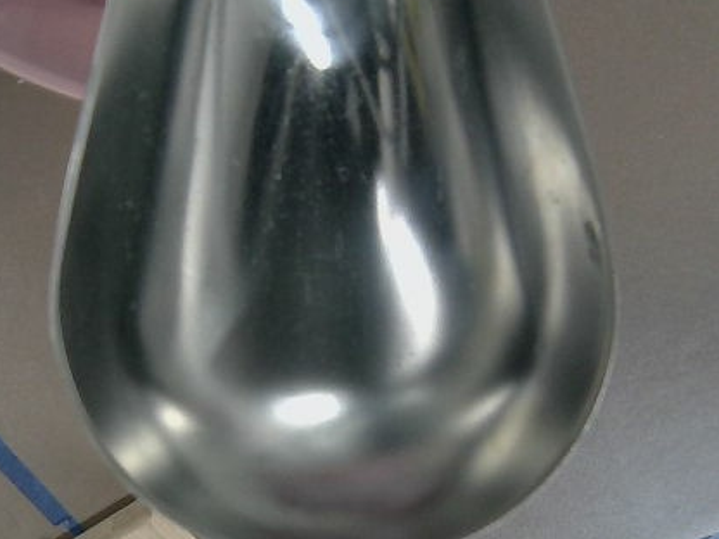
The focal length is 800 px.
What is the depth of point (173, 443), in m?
0.104
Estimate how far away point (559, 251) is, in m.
0.107
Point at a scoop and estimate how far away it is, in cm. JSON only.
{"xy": [332, 287], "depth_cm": 9.4}
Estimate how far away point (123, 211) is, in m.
0.101
